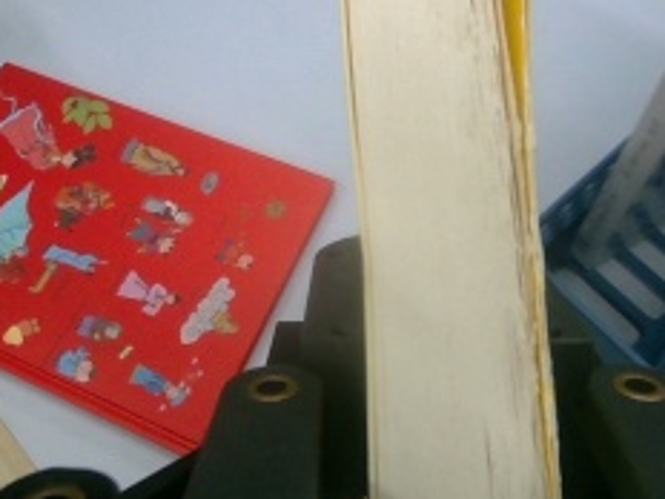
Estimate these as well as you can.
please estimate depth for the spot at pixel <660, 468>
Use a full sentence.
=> From the viewpoint of this photo, the spot at pixel <660, 468> is 5.9 centimeters away.
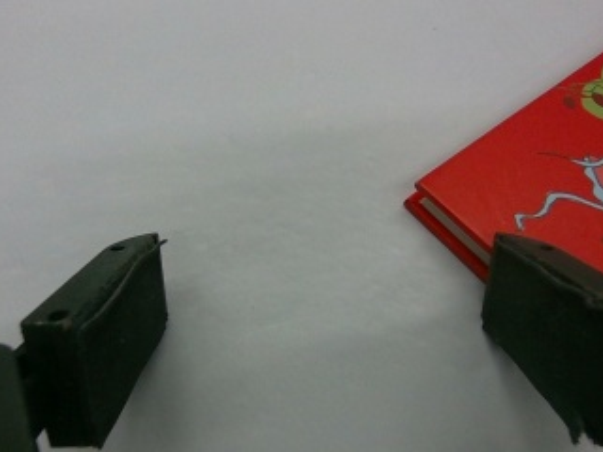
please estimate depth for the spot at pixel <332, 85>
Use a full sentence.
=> From the viewpoint of this photo, the spot at pixel <332, 85> is 14.1 centimeters away.
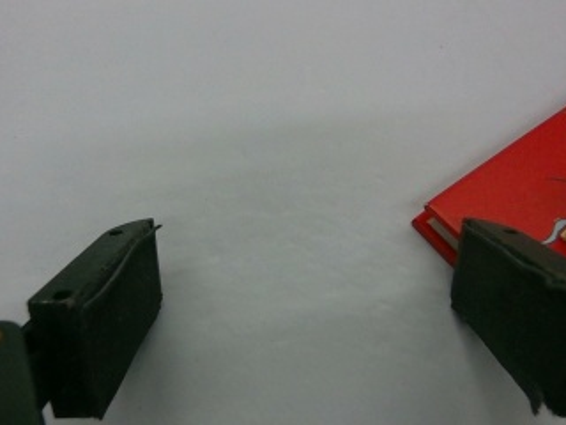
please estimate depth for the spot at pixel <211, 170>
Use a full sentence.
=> From the viewpoint of this photo, the spot at pixel <211, 170> is 12.2 centimeters away.
